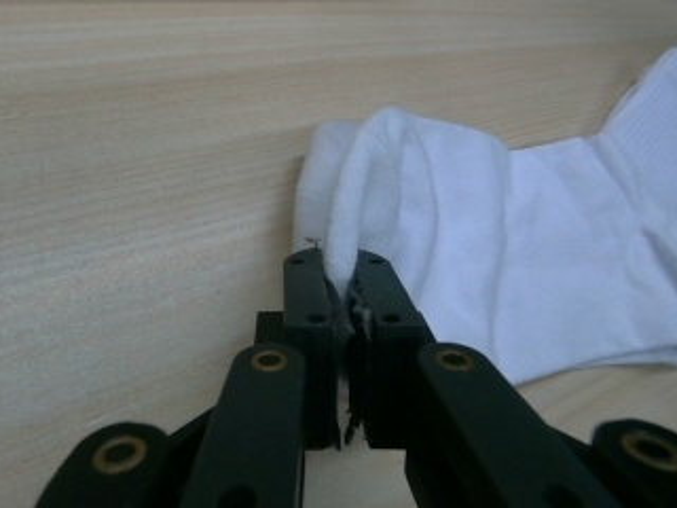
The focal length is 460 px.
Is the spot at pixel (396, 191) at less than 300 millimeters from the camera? Yes.
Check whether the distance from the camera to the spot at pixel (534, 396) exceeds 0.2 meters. No.
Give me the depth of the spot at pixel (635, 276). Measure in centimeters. Approx. 18.7 centimeters.
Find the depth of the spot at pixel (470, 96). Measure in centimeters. Approx. 19.3 centimeters.
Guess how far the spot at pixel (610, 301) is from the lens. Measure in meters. Approx. 0.176 meters.
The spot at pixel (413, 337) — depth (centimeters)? Approx. 7.5 centimeters.
